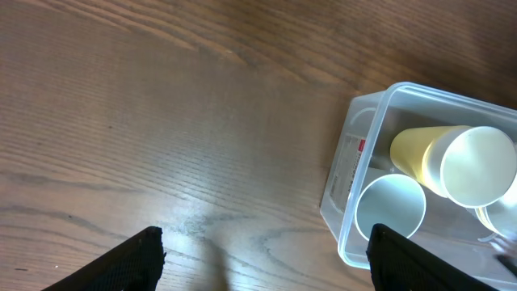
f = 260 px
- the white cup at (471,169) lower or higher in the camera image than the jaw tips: higher
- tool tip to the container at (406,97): 23.5 cm
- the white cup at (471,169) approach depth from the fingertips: 13.6 cm
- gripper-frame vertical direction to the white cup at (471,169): down
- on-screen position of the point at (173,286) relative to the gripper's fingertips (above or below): below
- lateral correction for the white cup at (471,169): right
